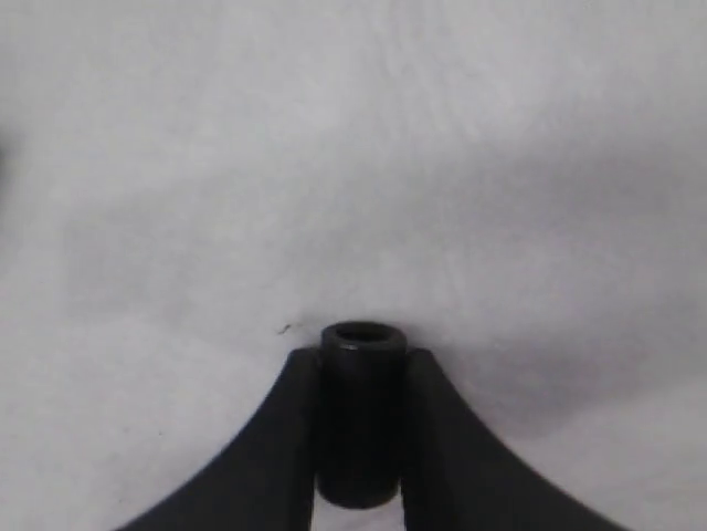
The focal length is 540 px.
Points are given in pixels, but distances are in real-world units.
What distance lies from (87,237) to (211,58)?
50 millimetres

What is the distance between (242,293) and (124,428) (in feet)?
0.144

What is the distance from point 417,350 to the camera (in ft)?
0.381

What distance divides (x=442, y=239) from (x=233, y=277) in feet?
0.161

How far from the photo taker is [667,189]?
4.73 inches

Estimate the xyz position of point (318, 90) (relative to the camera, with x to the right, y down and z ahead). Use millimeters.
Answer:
(-9, -34, 120)

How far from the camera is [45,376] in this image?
0.424 ft

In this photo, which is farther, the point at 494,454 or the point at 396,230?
the point at 396,230

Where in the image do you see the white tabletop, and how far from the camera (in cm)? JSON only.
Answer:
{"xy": [355, 155], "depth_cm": 12.1}

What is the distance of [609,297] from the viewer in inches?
4.85

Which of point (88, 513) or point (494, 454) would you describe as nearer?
point (494, 454)

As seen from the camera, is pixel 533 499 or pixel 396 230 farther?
pixel 396 230

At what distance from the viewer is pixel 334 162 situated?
12.2 centimetres

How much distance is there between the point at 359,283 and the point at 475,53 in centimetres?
5.7

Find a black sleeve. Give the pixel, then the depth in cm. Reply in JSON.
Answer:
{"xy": [361, 427], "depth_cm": 10.7}

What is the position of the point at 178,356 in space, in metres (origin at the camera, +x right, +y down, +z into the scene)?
(-0.043, 0.027, 0.128)

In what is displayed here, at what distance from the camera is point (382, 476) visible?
11.1 cm

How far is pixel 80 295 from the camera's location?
127 mm

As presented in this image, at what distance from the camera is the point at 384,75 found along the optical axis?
0.391ft
